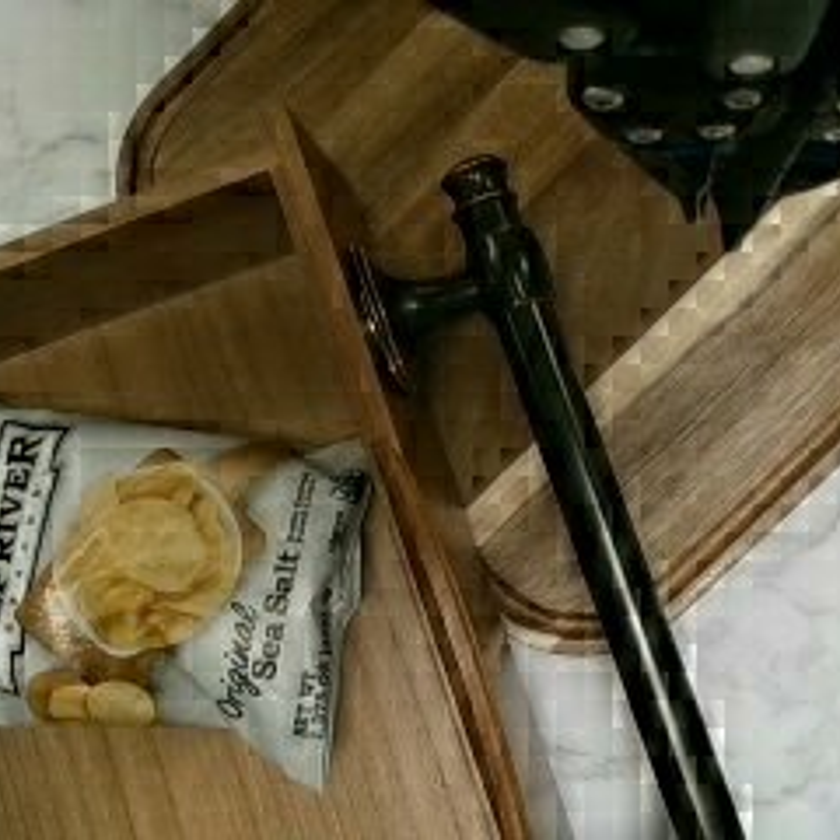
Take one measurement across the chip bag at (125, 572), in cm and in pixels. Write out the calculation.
True size ≈ 10.8 cm
Edges: (105, 724), (144, 429)
Apparent size = √((144 − 105)² + (724 − 429)²) = 298 px
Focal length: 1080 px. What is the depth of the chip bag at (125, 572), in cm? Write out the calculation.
Depth = focal length × true size ÷ apparent size = 1080 × 10.8 ÷ 298 = 39.1 cm
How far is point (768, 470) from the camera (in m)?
0.429
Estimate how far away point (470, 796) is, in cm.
40.9
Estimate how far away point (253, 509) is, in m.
0.388
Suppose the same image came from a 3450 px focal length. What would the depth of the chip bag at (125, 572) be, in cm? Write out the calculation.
Depth = focal length × true size ÷ apparent size = 3450 × 10.8 ÷ 298 = 125.0 cm
